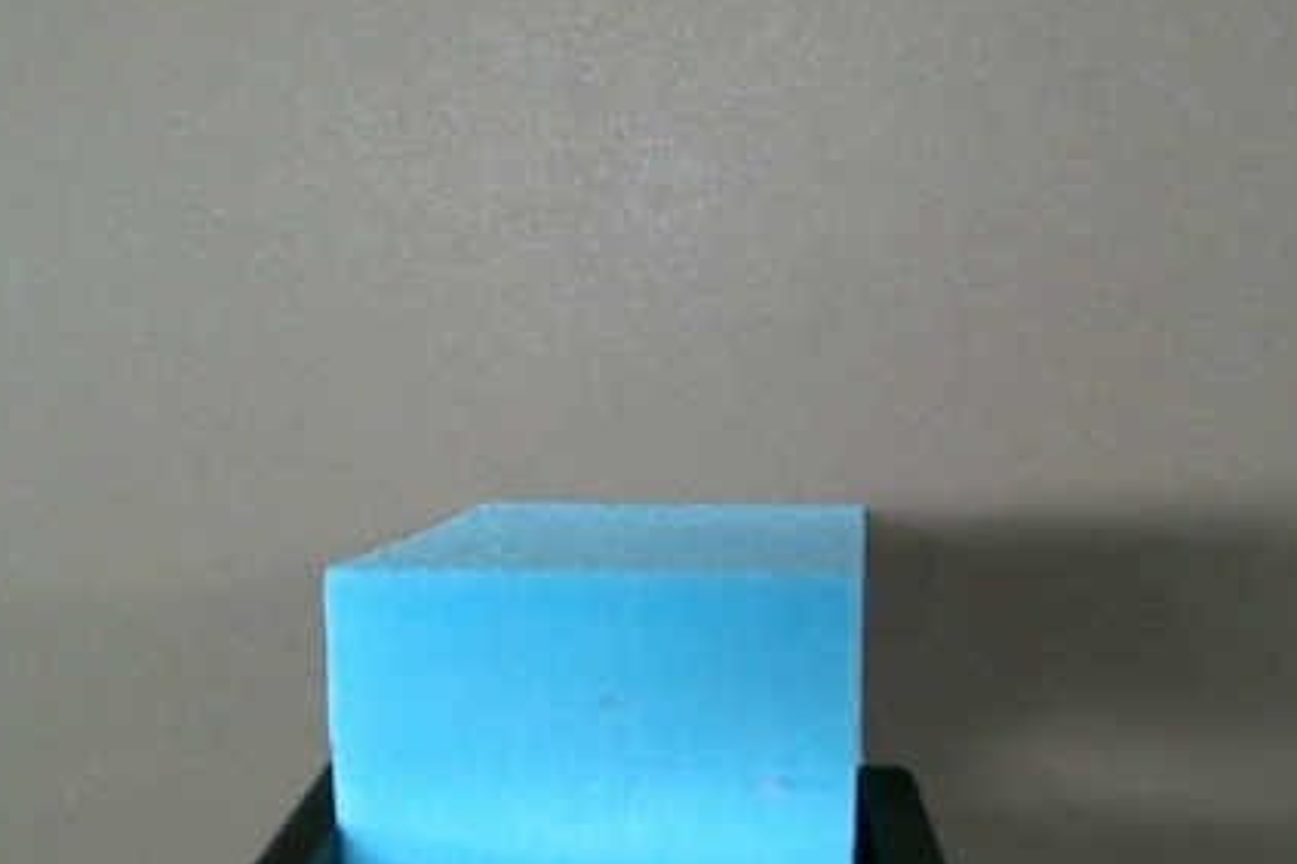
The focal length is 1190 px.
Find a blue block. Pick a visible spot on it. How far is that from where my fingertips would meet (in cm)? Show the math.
Where the fingertips would meet: pixel (627, 819), depth ≈ 16.4 cm
Blue block: pixel (597, 702), depth ≈ 12.2 cm
Forward = object depth − fingertip depth = 12.2 − 16.4 = -4.2 cm
Right of the fingertips ≈ 0.0 cm
Down from the fingertips ≈ -2.7 cm
Total distance = √(forward² + right² + down²) = √((-4.2)² + 0.0² + (-2.7)²) = 5.0 cm
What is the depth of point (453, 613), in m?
0.123
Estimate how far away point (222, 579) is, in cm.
19.9
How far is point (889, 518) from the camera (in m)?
0.183
